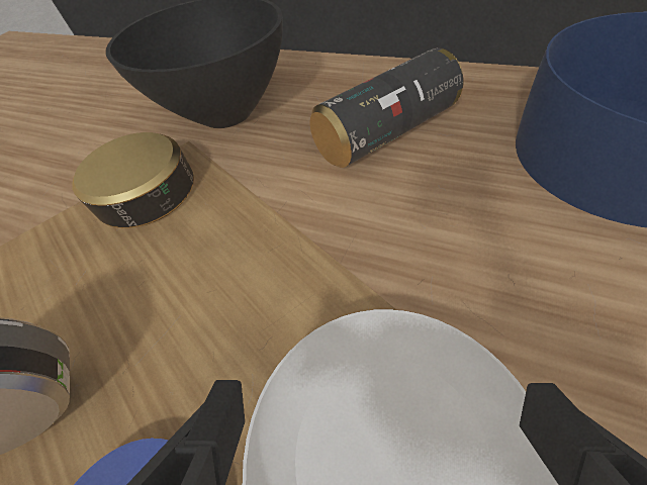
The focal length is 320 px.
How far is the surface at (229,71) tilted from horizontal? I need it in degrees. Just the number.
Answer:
77
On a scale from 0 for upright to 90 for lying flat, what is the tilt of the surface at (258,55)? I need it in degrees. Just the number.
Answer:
11
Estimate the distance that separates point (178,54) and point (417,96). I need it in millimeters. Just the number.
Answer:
254
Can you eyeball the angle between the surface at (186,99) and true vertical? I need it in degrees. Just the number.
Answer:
26
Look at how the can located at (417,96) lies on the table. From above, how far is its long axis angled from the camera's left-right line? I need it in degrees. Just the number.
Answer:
36
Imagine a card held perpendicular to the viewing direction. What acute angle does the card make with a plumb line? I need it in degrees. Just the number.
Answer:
53
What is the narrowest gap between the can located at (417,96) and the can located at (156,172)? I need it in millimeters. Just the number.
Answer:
108
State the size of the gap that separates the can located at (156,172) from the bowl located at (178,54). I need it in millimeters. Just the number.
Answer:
25
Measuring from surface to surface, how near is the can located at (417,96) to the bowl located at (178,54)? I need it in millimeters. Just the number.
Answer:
57
